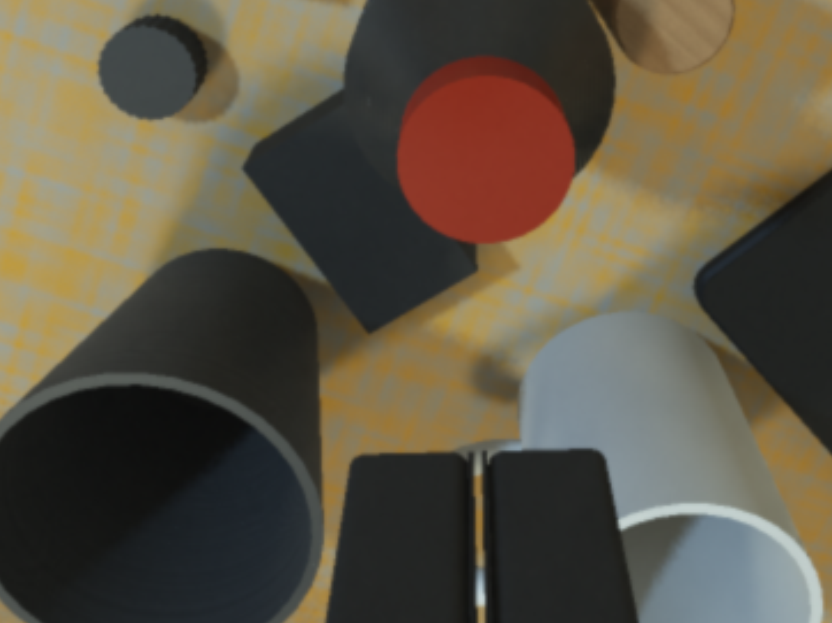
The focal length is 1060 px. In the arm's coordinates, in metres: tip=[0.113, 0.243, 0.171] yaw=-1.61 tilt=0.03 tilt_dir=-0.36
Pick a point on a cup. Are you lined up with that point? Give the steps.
Cup: at (162, 474)
Where the gripper would land: (468, 219)
Gap right in the image ≈ -0.095 m
Gap up in the image ≈ -0.129 m
Image right, in the arm's axes = (cos(yaw), sin(yaw)) = (cos(-1.61), sin(-1.61)) = (-0.039, -0.999)
Image up, in the arm's axes = (-sin(yaw), cos(yaw)) = (0.999, -0.039)
Move = gap right × image right + gap up × image up = -0.095 × (-0.039, -0.999) + (-0.129) × (0.999, -0.039) = (-0.125, 0.100) m
New position = tip + move = (0.113, 0.243) + (-0.125, 0.100) = (-0.012, 0.343) m
Distance to move = √((-0.125)² + 0.100²) = 0.160 m
Lined up (within 0.02 m)? 0.160 ≥ 0.02, so no
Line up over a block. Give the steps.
Block: at (355, 219)
Where the gripper would land: (468, 219)
Gap right in the image ≈ -0.033 m
Gap up in the image ≈ -0.051 m
Image right, in the arm's axes = (cos(yaw), sin(yaw)) = (cos(-1.61), sin(-1.61)) = (-0.039, -0.999)
Image up, in the arm's axes = (-sin(yaw), cos(yaw)) = (0.999, -0.039)
Move = gap right × image right + gap up × image up = -0.033 × (-0.039, -0.999) + (-0.051) × (0.999, -0.039) = (-0.050, 0.035) m
New position = tip + move = (0.113, 0.243) + (-0.050, 0.035) = (0.063, 0.278) m
Distance to move = √((-0.050)² + 0.035²) = 0.061 m
Lined up to begin with (within 0.02 m)? 0.061 ≥ 0.02, so no
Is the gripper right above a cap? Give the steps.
Cap: at (152, 67)
Where the gripper would land: (468, 219)
Gap right in the image ≈ -0.089 m
Gap up in the image ≈ -0.005 m (measured parallel to the ground, though from here the point appears above the landing spot)
Image right, in the arm's axes = (cos(yaw), sin(yaw)) = (cos(-1.61), sin(-1.61)) = (-0.039, -0.999)
Image up, in the arm's axes = (-sin(yaw), cos(yaw)) = (0.999, -0.039)
Move = gap right × image right + gap up × image up = -0.089 × (-0.039, -0.999) + (-0.005) × (0.999, -0.039) = (-0.002, 0.089) m
New position = tip + move = (0.113, 0.243) + (-0.002, 0.089) = (0.111, 0.332) m
Distance to move = √((-0.002)² + 0.089²) = 0.089 m
Lined up (within 0.02 m)? 0.089 ≥ 0.02, so no
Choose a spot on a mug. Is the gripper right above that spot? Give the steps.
Mug: at (674, 460)
Where the gripper would land: (468, 219)
Gap right in the image ≈ 0.053 m
Gap up in the image ≈ -0.096 m
Image right, in the arm's axes = (cos(yaw), sin(yaw)) = (cos(-1.61), sin(-1.61)) = (-0.039, -0.999)
Image up, in the arm's axes = (-sin(yaw), cos(yaw)) = (0.999, -0.039)
Move = gap right × image right + gap up × image up = 0.053 × (-0.039, -0.999) + (-0.096) × (0.999, -0.039) = (-0.098, -0.049) m
New position = tip + move = (0.113, 0.243) + (-0.098, -0.049) = (0.015, 0.194) m
Distance to move = √((-0.098)² + (-0.049)²) = 0.110 m
Lined up (within 0.02 m)? 0.110 ≥ 0.02, so no
